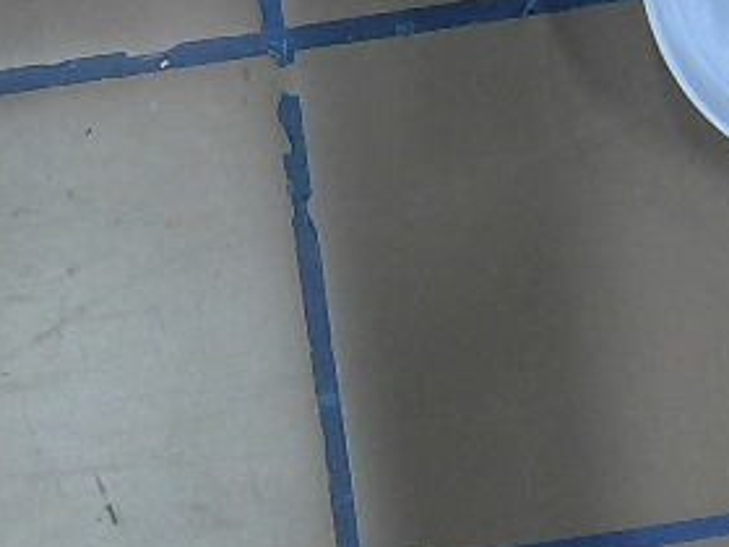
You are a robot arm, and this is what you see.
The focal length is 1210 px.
Prompt: What's the camera depth reading for the spot at (x=660, y=274)?
A. 96.9 centimetres
B. 16.1 centimetres
C. 53.3 centimetres
D. 29.3 centimetres
Response: C

Prompt: What's the camera depth reading for the spot at (x=493, y=459)?
A. 35.6 centimetres
B. 54.2 centimetres
Response: B

Prompt: What's the camera depth reading for the spot at (x=58, y=1)?
A. 48.9 centimetres
B. 68.9 centimetres
Response: A

Prompt: What's the camera depth reading for the spot at (x=433, y=61)?
A. 79.9 centimetres
B. 50.8 centimetres
C. 20.5 centimetres
D. 32.2 centimetres
Response: B

Prompt: What's the camera depth reading for the spot at (x=425, y=514)?
A. 90.0 centimetres
B. 54.3 centimetres
Response: B

Prompt: What's the camera depth reading for the spot at (x=300, y=498)?
A. 22.5 centimetres
B. 53.7 centimetres
C. 34.8 centimetres
Response: B

Prompt: Length of the straight line joining the spot at (x=433, y=61) and the spot at (x=300, y=498)?
A. 19.9 centimetres
B. 187.7 centimetres
C. 88.9 centimetres
D. 42.1 centimetres
Response: A

Prompt: Give me the direct distance from the spot at (x=425, y=514) to the spot at (x=493, y=459).
A. 3.9 centimetres
B. 2.1 centimetres
Response: A

